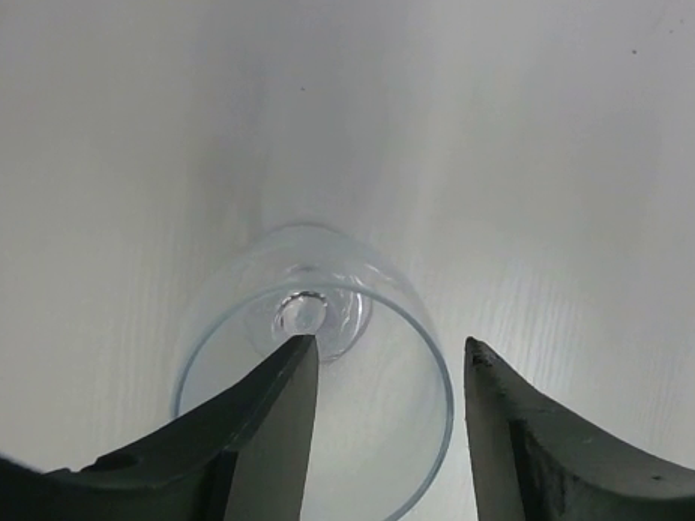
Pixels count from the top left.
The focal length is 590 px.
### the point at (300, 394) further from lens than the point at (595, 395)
No

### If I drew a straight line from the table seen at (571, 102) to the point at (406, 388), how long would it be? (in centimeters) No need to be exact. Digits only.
18

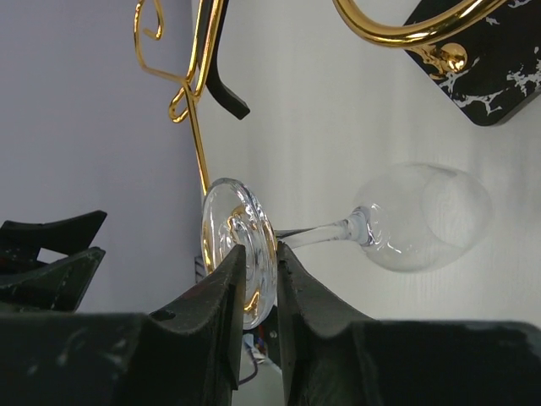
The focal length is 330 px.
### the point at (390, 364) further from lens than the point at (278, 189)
No

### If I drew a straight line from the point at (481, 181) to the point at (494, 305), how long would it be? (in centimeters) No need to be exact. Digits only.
12

